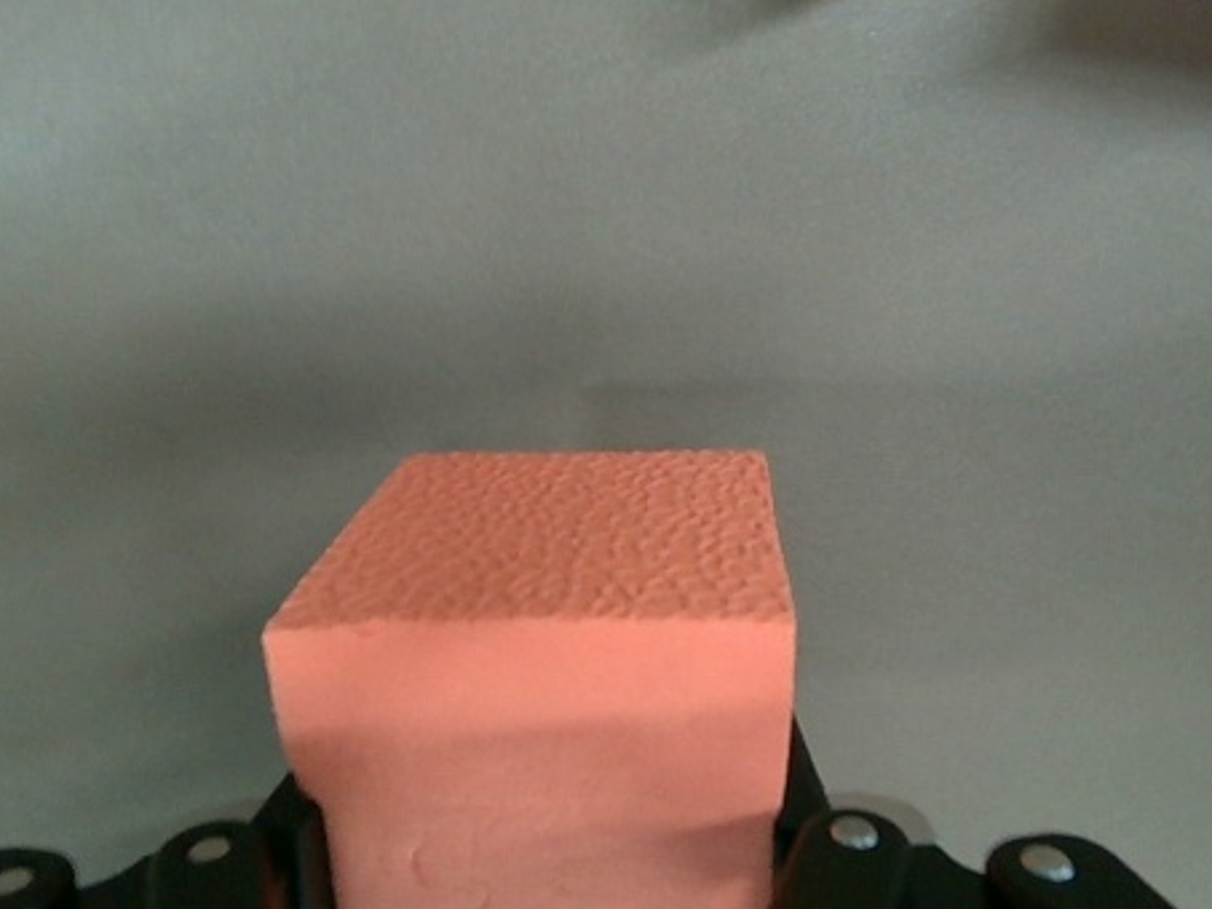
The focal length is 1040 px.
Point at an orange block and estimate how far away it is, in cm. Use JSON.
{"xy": [533, 656], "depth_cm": 11.2}
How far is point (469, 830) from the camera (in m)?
0.118
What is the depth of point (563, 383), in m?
0.212
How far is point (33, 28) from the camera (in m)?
0.203
